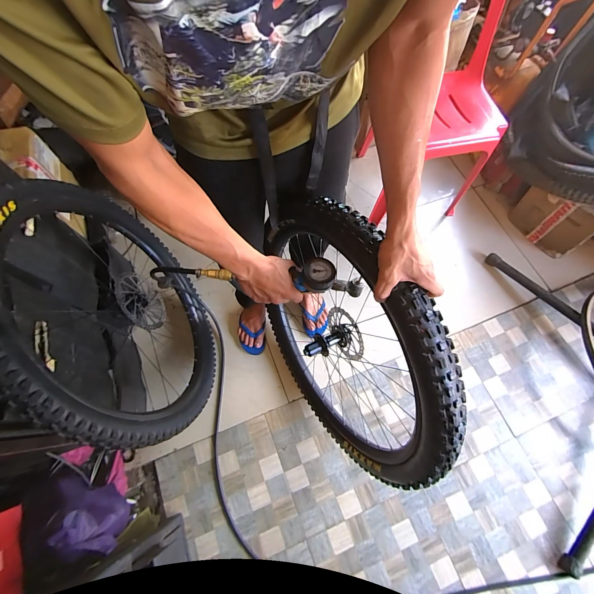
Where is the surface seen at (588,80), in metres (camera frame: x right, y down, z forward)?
(1.205, -0.893, 1.206)

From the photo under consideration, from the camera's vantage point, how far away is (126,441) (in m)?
0.609

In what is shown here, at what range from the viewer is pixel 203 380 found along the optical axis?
95.0 cm

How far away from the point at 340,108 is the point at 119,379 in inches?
37.41

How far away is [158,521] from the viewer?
91.3cm

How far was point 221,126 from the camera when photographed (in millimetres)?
460

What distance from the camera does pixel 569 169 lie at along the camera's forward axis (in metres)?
1.043

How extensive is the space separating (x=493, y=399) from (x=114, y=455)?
132.5 cm

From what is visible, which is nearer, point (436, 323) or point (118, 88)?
point (118, 88)

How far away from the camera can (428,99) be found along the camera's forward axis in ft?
1.133

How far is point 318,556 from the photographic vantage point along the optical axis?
898mm

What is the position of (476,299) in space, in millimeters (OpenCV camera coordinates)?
(755, 9, 1228)

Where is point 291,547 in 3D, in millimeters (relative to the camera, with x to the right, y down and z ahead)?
(-17, 778, 906)

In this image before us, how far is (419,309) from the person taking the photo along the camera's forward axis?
44.1cm

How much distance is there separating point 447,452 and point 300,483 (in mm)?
650

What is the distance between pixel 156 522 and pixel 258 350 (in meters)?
0.614

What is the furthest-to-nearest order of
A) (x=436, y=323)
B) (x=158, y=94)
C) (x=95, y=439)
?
1. (x=95, y=439)
2. (x=436, y=323)
3. (x=158, y=94)

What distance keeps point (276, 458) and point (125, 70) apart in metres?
1.058

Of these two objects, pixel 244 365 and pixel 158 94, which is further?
pixel 244 365

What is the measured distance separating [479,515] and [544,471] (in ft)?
0.897

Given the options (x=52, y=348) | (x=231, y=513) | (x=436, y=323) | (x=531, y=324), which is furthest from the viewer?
(x=531, y=324)

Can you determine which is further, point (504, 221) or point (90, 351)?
point (504, 221)

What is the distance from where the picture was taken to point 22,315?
0.580 meters
